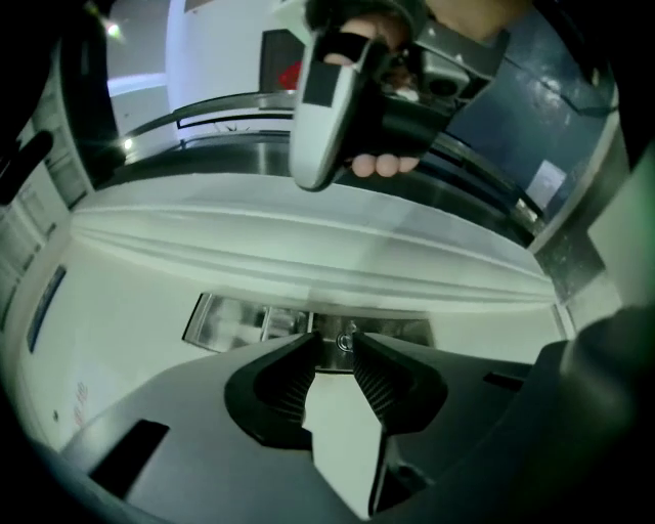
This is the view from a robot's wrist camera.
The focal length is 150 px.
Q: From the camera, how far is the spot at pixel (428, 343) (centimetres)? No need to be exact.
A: 18 centimetres
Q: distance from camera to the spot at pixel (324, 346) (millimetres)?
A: 153 millimetres
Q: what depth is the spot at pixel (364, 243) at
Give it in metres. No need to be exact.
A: 0.21 metres
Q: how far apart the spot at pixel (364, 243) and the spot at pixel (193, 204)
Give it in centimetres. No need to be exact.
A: 28 centimetres
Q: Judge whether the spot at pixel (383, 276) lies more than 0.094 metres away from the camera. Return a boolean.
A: true
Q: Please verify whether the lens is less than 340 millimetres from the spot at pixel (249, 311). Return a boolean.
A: true
